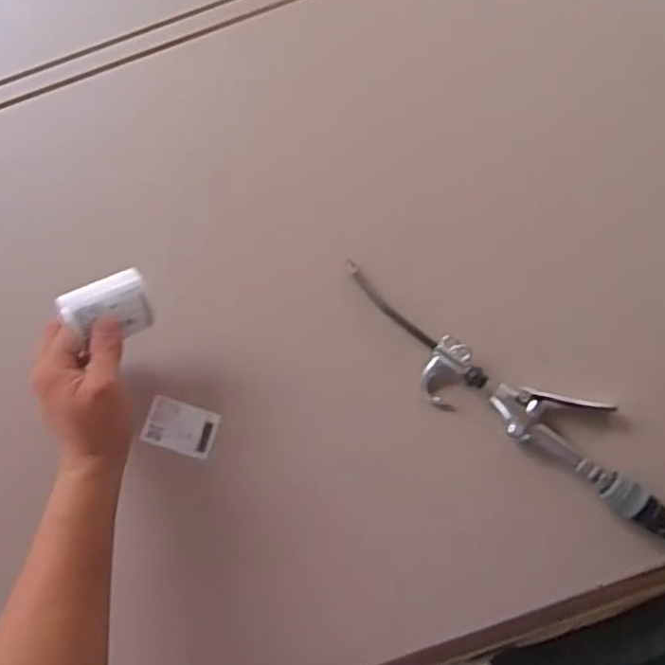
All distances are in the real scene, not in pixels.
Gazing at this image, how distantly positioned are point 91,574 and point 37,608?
4.3 centimetres

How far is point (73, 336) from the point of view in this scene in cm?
50.0

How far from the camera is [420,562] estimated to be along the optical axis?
58.5 cm

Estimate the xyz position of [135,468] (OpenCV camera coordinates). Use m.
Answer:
(-0.167, 0.116, 0.573)

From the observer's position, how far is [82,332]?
0.502 metres

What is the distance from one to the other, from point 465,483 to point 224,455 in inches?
8.35

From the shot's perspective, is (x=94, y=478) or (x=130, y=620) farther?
(x=130, y=620)

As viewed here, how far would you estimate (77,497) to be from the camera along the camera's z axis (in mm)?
470

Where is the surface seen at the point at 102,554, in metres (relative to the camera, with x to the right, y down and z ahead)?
(-0.164, 0.158, 0.479)

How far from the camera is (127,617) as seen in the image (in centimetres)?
55.0

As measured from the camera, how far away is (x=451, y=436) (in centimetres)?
57.5

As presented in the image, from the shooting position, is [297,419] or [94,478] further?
[297,419]

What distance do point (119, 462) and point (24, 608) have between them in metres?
0.114

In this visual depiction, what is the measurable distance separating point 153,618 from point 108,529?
4.63 inches

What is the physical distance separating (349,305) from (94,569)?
11.30 inches

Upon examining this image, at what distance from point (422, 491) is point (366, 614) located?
119mm

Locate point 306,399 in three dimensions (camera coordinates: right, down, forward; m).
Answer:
(-0.023, 0.060, 0.606)

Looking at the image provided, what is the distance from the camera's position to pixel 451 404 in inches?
22.27

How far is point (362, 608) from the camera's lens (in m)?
0.591

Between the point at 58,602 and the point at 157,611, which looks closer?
the point at 58,602

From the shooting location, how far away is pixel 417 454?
586mm
